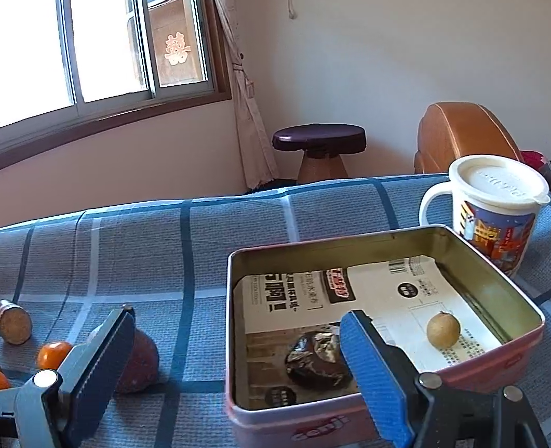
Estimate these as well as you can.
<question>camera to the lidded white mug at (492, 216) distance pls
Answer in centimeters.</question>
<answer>21.1 cm</answer>
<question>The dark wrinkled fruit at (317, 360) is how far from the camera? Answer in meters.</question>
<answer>0.172 m</answer>
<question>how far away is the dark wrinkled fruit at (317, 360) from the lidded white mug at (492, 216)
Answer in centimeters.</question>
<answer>17.5 cm</answer>
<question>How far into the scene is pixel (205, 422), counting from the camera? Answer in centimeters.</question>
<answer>16.3 cm</answer>
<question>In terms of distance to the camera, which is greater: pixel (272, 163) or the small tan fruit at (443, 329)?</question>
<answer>pixel (272, 163)</answer>
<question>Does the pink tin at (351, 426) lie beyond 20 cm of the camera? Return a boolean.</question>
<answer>false</answer>
